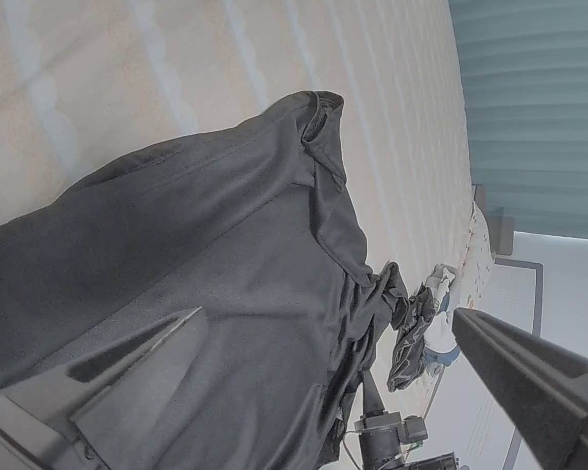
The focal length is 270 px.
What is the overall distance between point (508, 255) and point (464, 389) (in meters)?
0.924

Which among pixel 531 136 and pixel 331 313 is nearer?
pixel 331 313

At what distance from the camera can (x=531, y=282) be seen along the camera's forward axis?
1.174 m

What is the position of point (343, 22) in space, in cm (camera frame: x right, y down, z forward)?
(5.7, -26.4, 26.4)

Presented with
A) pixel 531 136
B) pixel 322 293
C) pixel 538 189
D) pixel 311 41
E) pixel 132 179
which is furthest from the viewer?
pixel 538 189

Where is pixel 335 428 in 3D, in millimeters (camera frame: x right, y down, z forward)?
(59, 324, 399)

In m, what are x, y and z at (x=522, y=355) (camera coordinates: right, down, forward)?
(0.059, 0.036, 0.054)

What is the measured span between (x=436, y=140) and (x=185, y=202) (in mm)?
663

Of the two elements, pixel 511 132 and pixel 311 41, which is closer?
pixel 311 41

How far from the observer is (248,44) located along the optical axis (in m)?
0.187

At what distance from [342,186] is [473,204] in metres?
1.336

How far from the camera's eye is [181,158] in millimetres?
166

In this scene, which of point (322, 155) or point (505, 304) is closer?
point (322, 155)

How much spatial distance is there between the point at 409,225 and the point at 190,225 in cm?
45.7

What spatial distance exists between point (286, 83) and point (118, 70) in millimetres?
148

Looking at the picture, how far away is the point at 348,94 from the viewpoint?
29.6 cm

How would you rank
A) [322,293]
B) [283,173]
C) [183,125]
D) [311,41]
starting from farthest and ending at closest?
[322,293]
[311,41]
[283,173]
[183,125]

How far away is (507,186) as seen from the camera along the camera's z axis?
1.377 meters

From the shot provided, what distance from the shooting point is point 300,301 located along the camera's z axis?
0.942 feet

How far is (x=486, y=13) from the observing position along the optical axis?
2.591 feet

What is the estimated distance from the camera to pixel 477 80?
105.0 cm

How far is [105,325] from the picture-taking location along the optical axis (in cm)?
14.8

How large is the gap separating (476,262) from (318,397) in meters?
1.079
